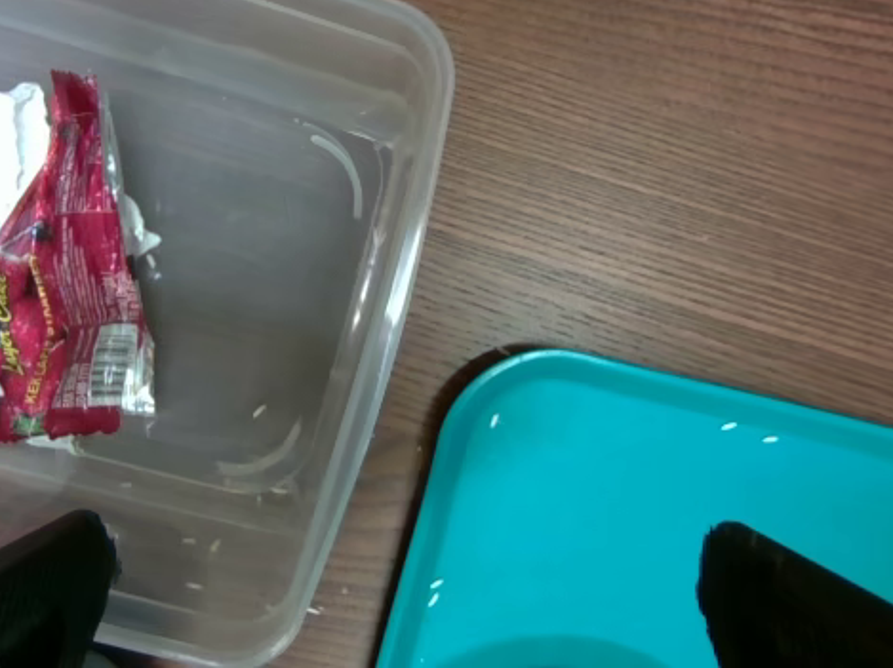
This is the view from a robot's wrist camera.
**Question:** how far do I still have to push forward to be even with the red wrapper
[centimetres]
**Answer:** About 12.6 centimetres

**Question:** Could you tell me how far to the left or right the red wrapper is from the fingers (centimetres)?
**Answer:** Left 12.9 centimetres

